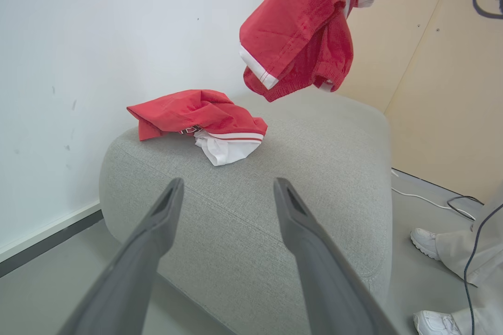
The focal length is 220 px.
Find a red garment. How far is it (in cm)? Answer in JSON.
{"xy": [295, 51], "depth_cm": 26.1}
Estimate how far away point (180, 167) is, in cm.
37.7
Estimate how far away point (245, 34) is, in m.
0.272
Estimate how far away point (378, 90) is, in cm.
127.5
